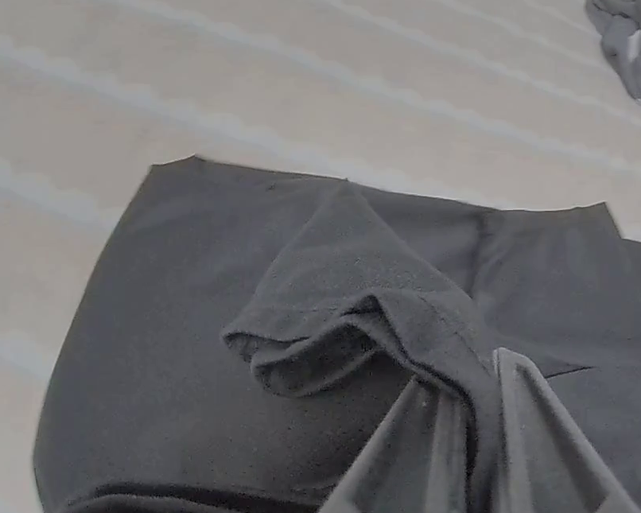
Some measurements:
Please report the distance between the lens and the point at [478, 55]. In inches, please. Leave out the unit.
13.0
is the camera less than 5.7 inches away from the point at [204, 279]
No.
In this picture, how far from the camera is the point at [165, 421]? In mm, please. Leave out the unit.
191
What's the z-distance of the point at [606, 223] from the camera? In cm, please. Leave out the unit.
27.4
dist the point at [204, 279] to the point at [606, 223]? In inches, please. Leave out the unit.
11.2
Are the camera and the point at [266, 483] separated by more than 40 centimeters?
No.
